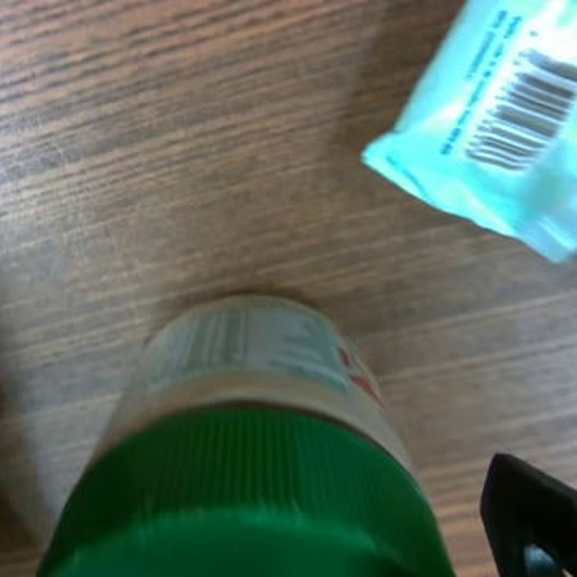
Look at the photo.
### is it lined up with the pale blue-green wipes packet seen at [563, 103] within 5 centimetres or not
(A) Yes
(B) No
B

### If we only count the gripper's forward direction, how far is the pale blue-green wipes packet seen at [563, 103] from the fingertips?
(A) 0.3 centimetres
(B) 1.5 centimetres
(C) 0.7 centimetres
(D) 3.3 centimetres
D

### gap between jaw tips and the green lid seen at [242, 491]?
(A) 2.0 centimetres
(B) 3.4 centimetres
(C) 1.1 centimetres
B

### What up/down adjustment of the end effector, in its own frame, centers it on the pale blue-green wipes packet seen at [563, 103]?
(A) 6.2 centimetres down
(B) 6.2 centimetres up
B

